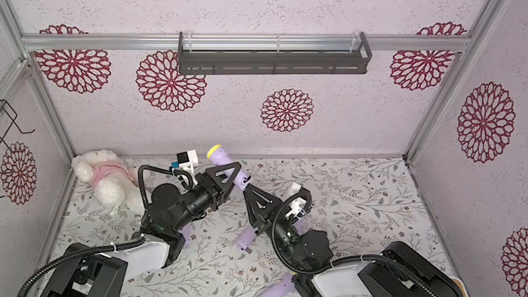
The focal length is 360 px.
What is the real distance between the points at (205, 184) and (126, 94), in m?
0.504
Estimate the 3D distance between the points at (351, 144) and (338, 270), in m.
0.716
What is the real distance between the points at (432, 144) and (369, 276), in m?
0.843
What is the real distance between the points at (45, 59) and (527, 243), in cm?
129.2
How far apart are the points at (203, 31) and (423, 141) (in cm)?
80.6
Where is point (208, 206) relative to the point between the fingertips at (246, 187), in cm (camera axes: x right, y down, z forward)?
-8.4, 4.1, -3.2
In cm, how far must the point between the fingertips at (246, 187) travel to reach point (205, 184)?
10.7
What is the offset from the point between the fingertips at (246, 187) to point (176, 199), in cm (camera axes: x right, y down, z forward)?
-14.2, 2.4, -12.4
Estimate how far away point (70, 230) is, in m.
1.054
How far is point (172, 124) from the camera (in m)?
1.172
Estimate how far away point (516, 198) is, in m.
0.834
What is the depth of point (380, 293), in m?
0.530
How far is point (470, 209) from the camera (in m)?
0.997
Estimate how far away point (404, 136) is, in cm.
122.3
